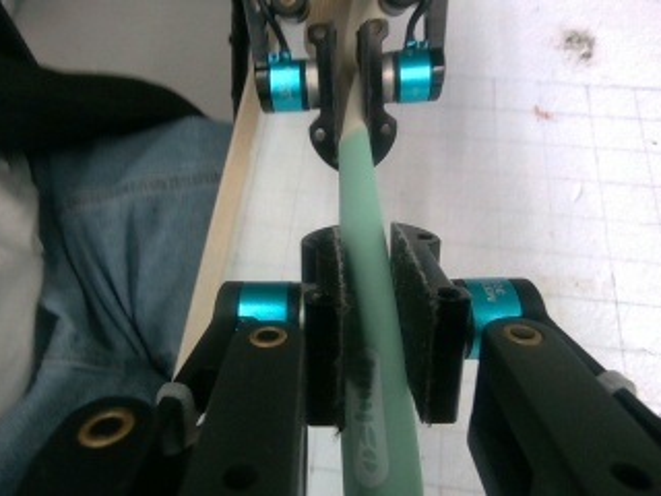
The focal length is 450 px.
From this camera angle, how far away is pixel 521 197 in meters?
0.21

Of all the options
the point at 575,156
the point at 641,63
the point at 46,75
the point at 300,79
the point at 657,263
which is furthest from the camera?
the point at 46,75

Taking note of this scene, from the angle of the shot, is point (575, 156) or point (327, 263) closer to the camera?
point (327, 263)

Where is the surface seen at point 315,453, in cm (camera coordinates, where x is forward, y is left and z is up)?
(17.1, 0.6, -7.8)

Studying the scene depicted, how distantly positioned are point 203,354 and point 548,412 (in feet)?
0.15

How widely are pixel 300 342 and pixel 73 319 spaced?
23.7cm

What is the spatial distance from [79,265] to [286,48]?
9.05 inches

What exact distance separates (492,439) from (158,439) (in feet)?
0.15

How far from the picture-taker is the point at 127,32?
3.902 ft

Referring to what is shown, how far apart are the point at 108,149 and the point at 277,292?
0.981ft

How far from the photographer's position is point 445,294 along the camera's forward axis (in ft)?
0.24

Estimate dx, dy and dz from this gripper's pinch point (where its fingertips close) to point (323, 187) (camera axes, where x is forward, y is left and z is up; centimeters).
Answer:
(10.6, 1.0, 3.6)

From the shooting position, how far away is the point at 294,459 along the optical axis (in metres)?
0.05

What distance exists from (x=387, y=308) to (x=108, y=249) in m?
0.26

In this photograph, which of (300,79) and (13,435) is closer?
(300,79)

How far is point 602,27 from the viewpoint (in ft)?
0.83

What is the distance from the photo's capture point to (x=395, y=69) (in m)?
0.12

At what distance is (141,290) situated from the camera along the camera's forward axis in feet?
0.97

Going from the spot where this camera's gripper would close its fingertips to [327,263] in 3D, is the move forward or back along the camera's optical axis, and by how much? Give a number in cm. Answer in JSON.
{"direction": "back", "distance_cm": 3.2}

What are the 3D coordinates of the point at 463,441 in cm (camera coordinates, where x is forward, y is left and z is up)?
(17.1, -5.0, -7.3)

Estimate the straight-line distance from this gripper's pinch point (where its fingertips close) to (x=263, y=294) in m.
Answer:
0.04

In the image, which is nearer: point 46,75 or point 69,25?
point 46,75

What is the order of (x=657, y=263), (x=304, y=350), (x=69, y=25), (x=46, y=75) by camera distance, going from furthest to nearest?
1. (x=69, y=25)
2. (x=46, y=75)
3. (x=657, y=263)
4. (x=304, y=350)

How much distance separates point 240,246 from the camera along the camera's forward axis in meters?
0.21

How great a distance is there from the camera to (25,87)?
0.24 meters

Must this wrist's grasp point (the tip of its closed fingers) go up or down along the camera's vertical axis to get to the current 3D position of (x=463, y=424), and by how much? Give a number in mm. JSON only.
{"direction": "down", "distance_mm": 62}

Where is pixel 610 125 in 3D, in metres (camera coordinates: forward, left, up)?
(0.226, -0.140, 0.061)
